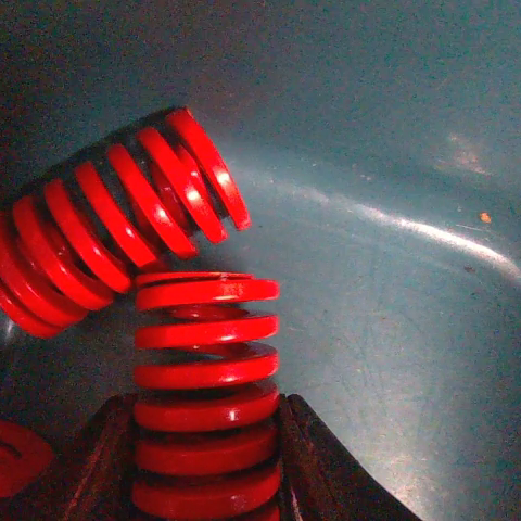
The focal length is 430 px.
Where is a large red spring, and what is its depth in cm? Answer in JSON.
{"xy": [206, 453], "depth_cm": 7.1}
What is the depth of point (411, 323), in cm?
9.9
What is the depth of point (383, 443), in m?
0.096
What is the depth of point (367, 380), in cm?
9.8
